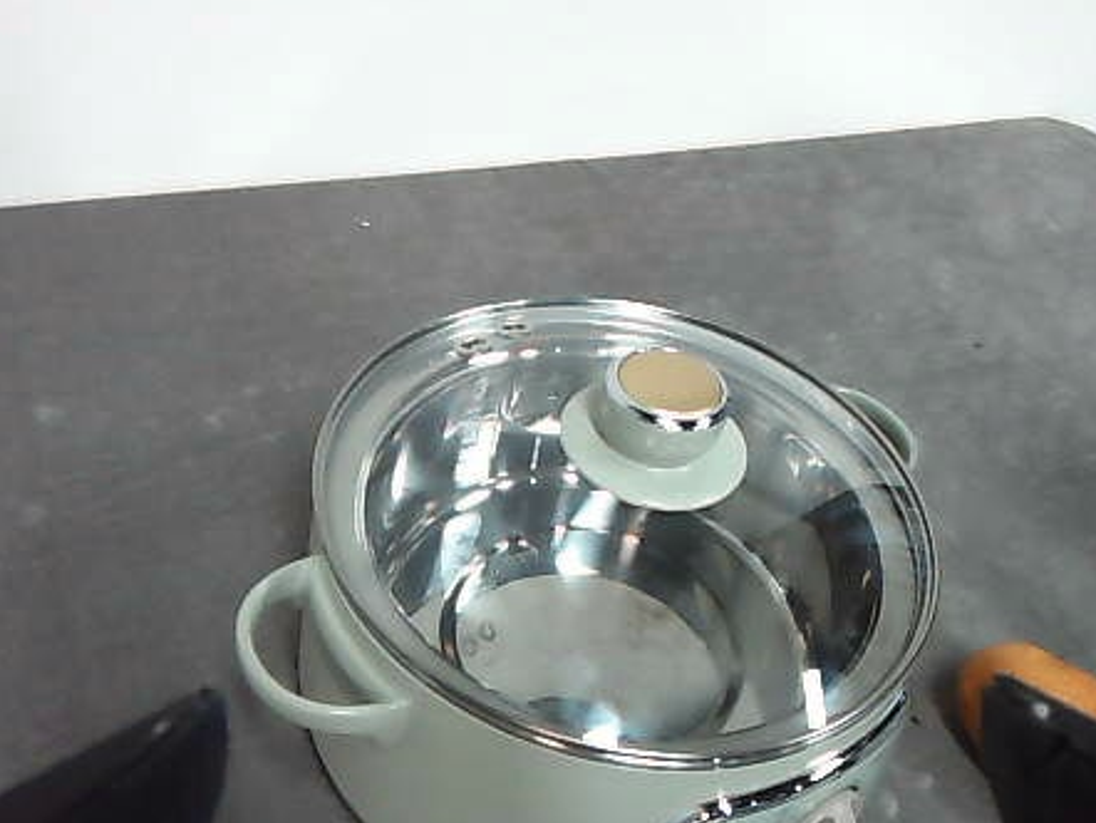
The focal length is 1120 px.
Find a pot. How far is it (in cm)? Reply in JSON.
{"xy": [613, 591], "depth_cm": 54.6}
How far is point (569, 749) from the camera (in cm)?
34.7
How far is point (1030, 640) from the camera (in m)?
0.610
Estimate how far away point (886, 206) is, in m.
0.940
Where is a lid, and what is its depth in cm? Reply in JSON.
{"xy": [628, 539], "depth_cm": 54.9}
